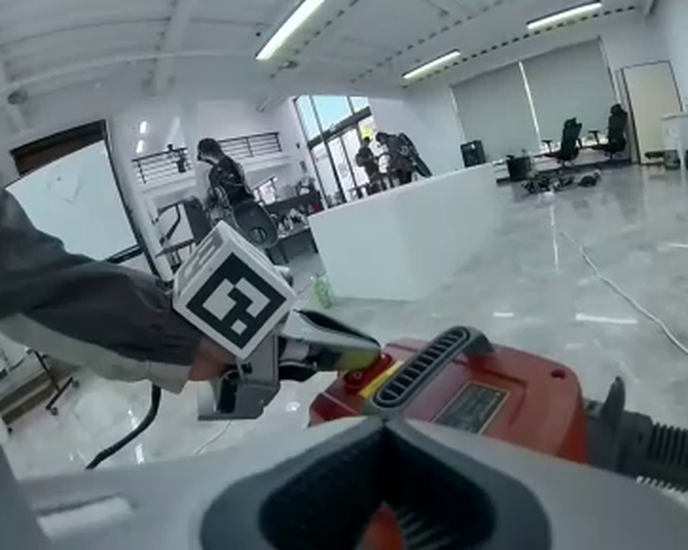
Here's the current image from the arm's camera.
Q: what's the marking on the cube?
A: it has a black and white square marker pattern, like a fiducial tag.
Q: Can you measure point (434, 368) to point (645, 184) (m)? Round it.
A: 3.9 m
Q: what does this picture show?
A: a gripper held by someone in a grey sleeve is reaching toward a red machine with a dark ridged handle, in a bright open room with people in the background.
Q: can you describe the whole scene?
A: it's a tilted wide-angle view of a bright, white-walled room with a shiny floor and strip lights on the ceiling. a red machine with a hose sits up close, with an arm and a second gripper beside it. further back there's a big white counter, a few people and some dark office chairs near covered windows.
